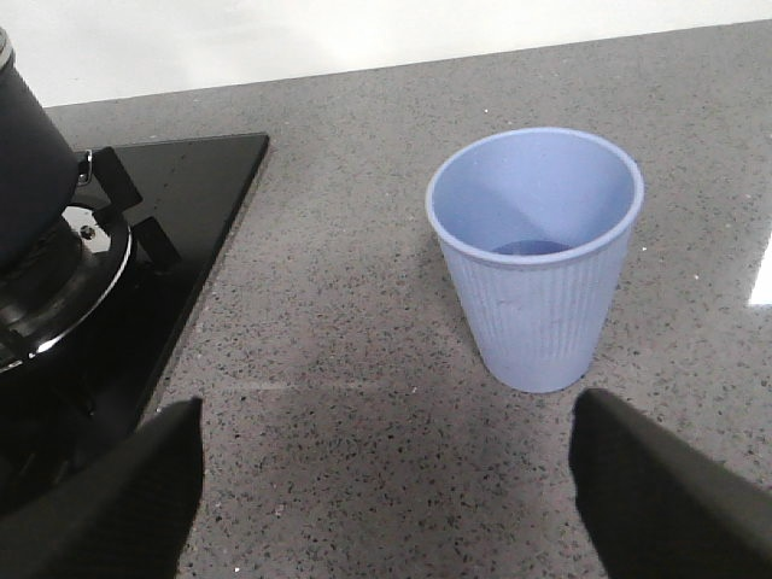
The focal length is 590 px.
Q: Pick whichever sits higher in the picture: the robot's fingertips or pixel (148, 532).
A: the robot's fingertips
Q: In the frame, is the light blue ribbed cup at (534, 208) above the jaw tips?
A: yes
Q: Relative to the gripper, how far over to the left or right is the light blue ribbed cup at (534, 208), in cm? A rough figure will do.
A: right 7
